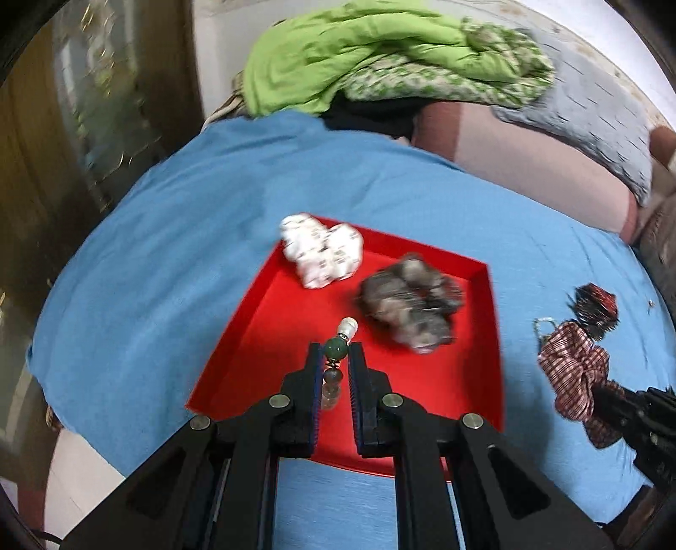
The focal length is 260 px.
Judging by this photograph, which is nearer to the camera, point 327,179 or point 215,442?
point 215,442

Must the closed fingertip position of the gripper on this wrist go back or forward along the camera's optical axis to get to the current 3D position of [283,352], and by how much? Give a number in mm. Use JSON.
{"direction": "forward", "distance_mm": 85}

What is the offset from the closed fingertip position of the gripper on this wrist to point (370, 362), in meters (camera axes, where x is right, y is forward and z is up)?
(0.030, 0.085, -0.034)

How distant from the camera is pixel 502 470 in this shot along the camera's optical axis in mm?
47

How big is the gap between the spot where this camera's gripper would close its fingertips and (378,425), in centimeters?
6.1

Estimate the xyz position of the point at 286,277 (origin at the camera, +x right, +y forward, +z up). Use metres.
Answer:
(-0.053, 0.269, 0.005)

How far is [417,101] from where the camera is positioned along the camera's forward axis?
1.643 feet

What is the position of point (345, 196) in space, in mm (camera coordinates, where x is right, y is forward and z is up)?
(15, 383, 132)

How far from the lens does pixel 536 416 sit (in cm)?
18.0

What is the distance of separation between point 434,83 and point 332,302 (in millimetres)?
562

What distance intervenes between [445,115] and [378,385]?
0.641 meters

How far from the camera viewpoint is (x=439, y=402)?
0.193m

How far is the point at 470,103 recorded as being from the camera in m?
0.457

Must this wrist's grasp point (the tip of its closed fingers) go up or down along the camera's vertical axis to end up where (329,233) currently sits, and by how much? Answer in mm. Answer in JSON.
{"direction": "up", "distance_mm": 85}

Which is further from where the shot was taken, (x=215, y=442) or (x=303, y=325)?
(x=303, y=325)

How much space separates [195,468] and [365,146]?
590mm

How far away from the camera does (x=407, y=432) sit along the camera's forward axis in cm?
6.3

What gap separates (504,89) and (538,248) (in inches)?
15.93

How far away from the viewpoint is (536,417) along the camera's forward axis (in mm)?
179

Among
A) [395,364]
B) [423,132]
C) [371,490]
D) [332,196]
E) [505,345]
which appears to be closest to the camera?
[371,490]

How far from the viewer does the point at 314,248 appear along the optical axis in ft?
0.809

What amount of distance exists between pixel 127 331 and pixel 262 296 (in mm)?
162

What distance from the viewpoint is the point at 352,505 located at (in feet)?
0.461

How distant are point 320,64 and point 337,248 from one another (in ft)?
1.781

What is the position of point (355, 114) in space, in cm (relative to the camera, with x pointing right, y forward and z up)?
(5.0, 56.2, 42.7)

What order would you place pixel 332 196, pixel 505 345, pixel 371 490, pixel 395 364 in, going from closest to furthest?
pixel 371 490, pixel 395 364, pixel 505 345, pixel 332 196

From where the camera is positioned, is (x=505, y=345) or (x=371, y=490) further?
(x=505, y=345)
